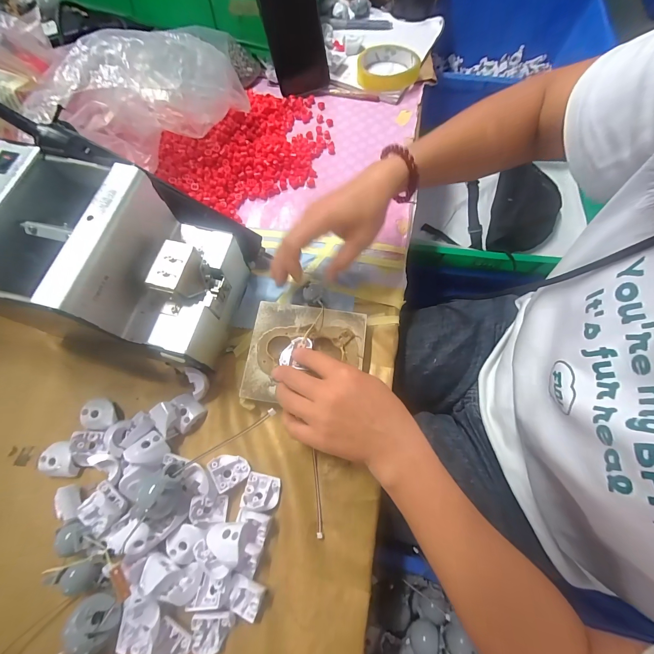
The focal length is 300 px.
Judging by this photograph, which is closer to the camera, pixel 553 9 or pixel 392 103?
pixel 392 103

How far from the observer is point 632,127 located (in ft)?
0.69

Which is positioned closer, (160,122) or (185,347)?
(185,347)

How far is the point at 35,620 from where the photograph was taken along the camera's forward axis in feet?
0.84

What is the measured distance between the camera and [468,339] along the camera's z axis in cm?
38.0

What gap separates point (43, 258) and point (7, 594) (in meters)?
0.30

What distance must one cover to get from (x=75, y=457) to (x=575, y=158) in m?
0.53

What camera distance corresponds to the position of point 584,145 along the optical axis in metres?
0.25

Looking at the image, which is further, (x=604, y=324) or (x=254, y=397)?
(x=254, y=397)

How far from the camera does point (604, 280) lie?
213 mm

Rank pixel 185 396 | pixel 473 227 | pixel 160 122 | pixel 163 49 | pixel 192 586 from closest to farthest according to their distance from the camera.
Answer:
pixel 192 586 → pixel 185 396 → pixel 163 49 → pixel 160 122 → pixel 473 227

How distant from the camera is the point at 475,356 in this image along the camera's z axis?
38.2 cm

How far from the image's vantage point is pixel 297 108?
46.1 cm

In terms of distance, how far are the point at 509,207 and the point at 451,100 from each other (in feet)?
1.02

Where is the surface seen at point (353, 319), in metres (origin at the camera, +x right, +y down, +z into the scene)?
(0.027, -0.008, 0.320)

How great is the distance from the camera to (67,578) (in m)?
0.25

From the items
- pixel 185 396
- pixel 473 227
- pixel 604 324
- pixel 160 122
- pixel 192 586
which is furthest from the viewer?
pixel 473 227

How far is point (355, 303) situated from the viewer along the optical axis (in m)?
0.35

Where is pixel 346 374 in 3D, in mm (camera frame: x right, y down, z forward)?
(16, 37, 239)

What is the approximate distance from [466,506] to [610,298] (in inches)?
6.93

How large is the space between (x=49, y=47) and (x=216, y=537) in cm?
57.1

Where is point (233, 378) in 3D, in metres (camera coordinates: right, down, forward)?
(-0.099, 0.054, 0.320)

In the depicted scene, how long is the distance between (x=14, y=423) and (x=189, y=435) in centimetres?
18.4
